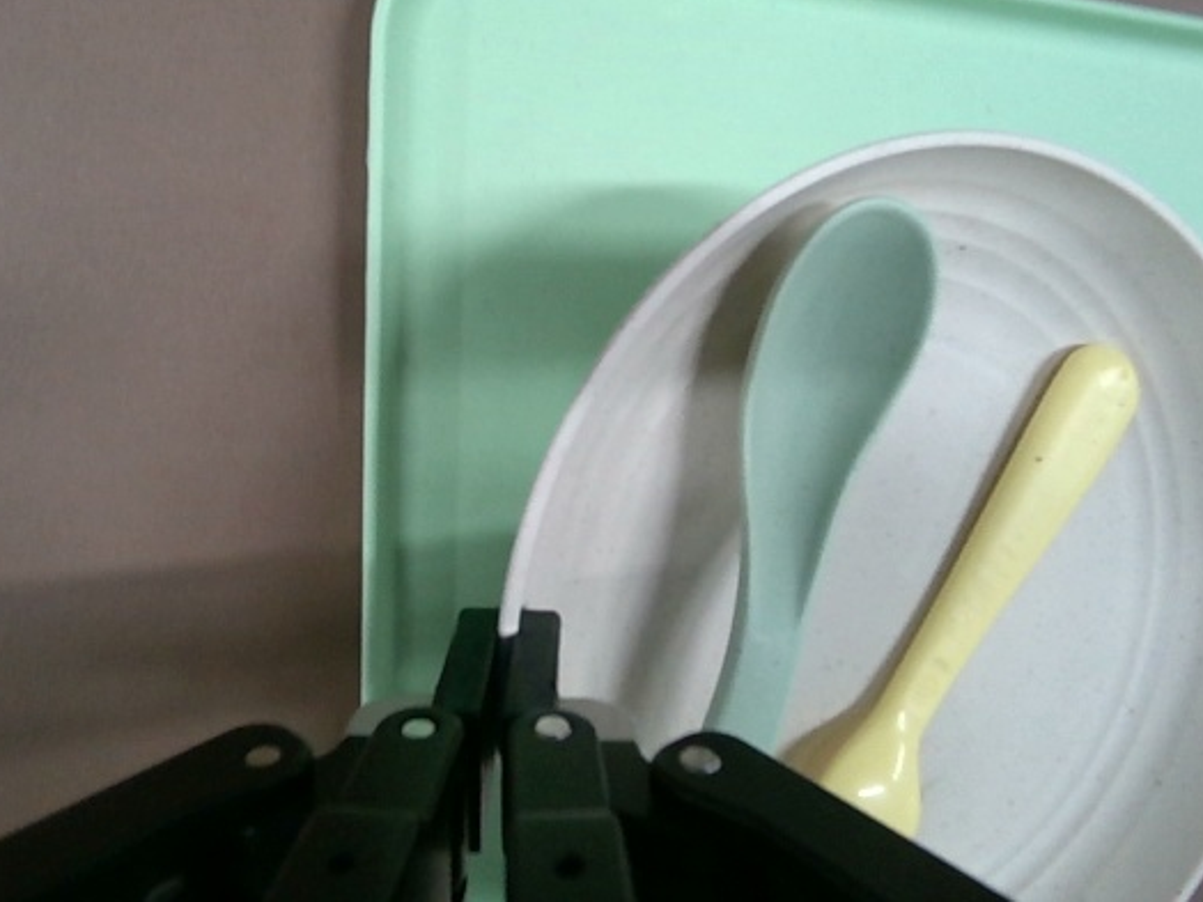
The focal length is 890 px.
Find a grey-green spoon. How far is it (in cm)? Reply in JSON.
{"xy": [843, 327], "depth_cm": 16.9}
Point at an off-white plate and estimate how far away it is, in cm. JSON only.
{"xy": [1089, 753], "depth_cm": 20.3}
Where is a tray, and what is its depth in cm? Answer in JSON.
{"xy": [593, 81], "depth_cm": 21.6}
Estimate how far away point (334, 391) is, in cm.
21.1
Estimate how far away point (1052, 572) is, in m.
0.20
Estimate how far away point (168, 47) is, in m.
0.19
